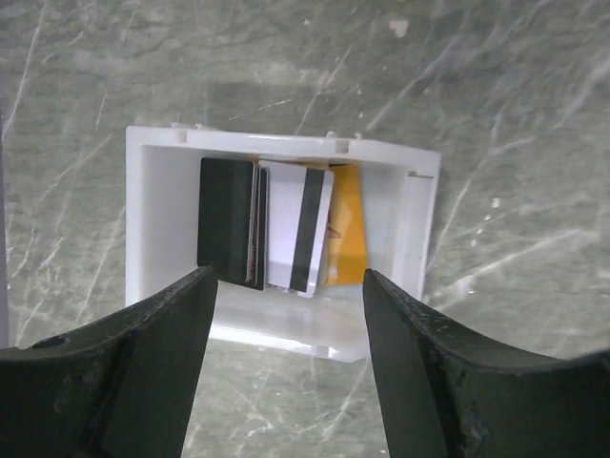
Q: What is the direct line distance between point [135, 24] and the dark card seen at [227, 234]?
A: Roughly 17.8 centimetres
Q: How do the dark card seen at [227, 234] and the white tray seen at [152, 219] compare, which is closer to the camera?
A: The white tray
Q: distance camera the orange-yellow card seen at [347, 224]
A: Roughly 26.6 centimetres
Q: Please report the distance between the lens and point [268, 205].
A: Roughly 26.0 centimetres
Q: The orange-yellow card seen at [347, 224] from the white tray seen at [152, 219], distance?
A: Roughly 12.9 centimetres
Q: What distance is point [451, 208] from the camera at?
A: Roughly 26.0 centimetres
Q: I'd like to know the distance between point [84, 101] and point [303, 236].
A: Roughly 21.4 centimetres
